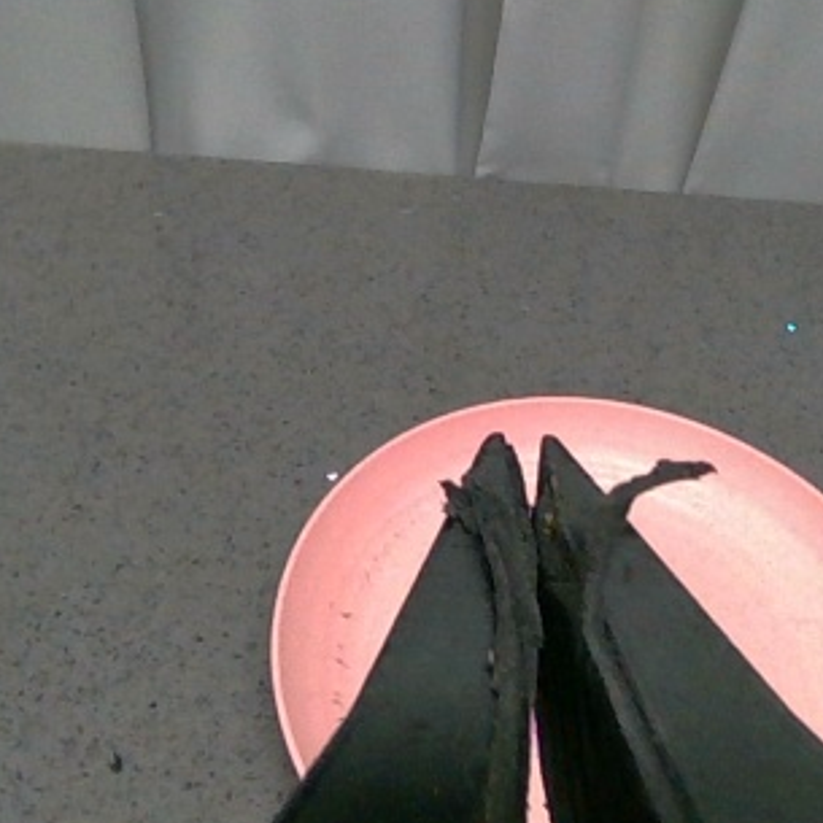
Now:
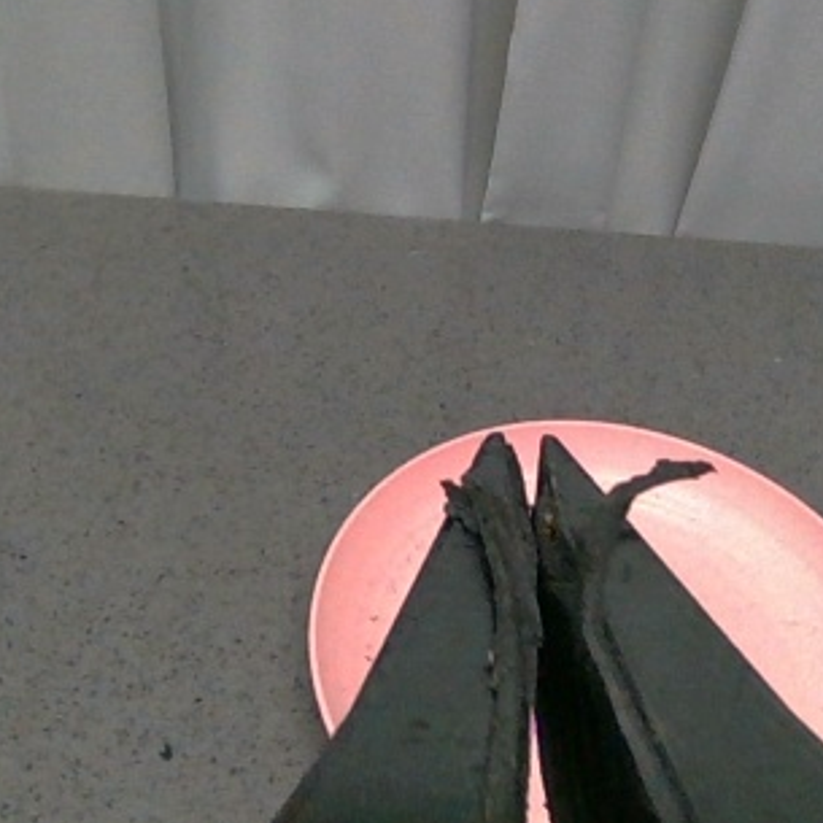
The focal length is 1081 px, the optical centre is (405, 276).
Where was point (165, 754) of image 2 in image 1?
[115, 766]
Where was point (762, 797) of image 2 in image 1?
on the gripper
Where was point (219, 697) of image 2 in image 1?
[176, 702]
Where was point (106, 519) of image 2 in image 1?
[62, 503]
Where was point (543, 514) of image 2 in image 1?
on the gripper
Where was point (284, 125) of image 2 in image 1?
[265, 74]
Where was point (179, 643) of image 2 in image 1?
[135, 641]
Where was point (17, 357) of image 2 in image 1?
out of view
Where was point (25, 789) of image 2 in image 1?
out of view
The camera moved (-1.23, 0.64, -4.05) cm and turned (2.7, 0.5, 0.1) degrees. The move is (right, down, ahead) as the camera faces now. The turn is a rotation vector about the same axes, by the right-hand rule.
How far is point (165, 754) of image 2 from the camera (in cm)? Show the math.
Match in image 1: (115, 766)
Lens distortion: small
With the camera's turn undone = (115, 766) rotated by (-2.7, -0.5, -0.1) degrees = (99, 831)
Disparity in y = 831 - 754 = 77 px
Pixels from centre = 831 - 276 = 555 px
Depth = (focal length · move down - pixels from centre · move ahead) / disparity = (1081 · 0.64 - 555 · (-4.05)) / 77 = (691.84 - (-2247.75)) / 77 = 2939.59 / 77 = 38.2 cm
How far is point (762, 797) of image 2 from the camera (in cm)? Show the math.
Match in image 1: it moves with the camera, so can't triangulate
Depth ≈ 6.1 cm
